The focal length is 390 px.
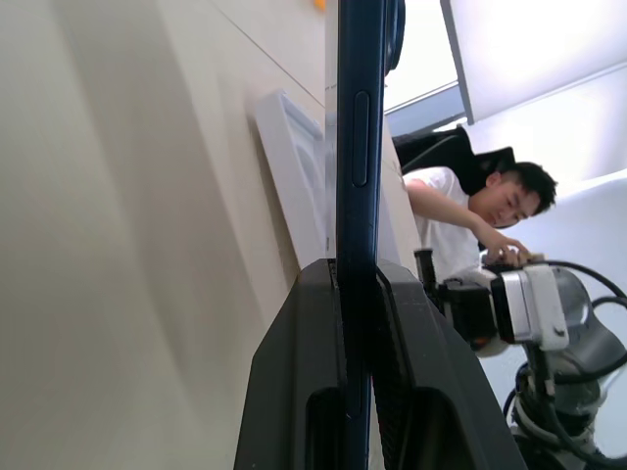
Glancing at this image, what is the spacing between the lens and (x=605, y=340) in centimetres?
30.2

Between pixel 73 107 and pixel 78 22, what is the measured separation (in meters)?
0.039

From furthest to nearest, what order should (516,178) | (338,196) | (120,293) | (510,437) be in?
1. (516,178)
2. (120,293)
3. (338,196)
4. (510,437)

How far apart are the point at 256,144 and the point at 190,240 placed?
4.15 inches

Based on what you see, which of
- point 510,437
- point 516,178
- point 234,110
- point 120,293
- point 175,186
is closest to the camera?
point 510,437

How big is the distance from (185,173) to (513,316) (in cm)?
22.2

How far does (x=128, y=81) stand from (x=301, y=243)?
0.125m

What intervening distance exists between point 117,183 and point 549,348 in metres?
0.261

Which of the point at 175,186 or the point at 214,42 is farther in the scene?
the point at 214,42

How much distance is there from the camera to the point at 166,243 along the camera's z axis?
15.2 cm

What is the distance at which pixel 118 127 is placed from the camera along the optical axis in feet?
0.481

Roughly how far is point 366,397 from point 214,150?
0.156 metres

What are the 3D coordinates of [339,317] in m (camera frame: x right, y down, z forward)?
(0.005, 0.015, 0.070)

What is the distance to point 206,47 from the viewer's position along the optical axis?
0.227 m

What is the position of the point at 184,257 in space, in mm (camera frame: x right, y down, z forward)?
(-52, 8, 158)

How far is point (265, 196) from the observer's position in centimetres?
24.1

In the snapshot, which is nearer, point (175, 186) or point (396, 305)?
point (396, 305)

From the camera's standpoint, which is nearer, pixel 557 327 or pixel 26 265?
pixel 26 265

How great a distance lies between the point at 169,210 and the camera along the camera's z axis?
6.26 inches

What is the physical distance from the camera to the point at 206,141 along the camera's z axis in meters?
0.199

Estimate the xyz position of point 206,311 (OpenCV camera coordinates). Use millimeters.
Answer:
(-44, 31, 159)

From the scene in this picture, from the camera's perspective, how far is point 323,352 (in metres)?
0.063

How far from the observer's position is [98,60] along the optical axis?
0.147 m
